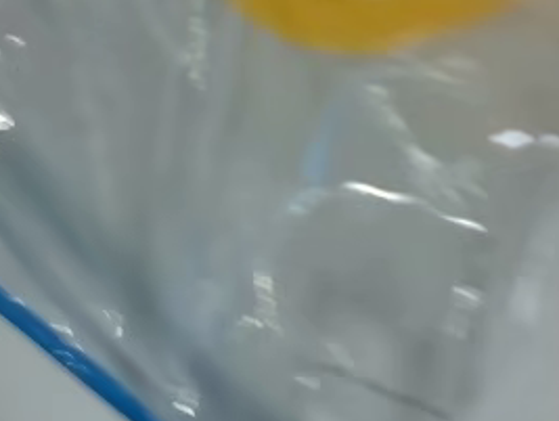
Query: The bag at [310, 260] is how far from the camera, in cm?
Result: Around 27.3 cm
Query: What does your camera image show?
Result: It shows a blurry close-up of clear, shiny plastic, with a blue strip along its edge at the lower left and something yellow at the top.
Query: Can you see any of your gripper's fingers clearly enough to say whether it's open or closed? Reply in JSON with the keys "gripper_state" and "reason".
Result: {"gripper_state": "unknown", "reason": "no gripper fingers can be clearly made out in the image"}
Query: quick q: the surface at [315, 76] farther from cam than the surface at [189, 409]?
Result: No
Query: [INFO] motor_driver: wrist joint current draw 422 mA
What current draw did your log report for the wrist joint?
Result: The log reported a wrist joint current draw of 422 mA.
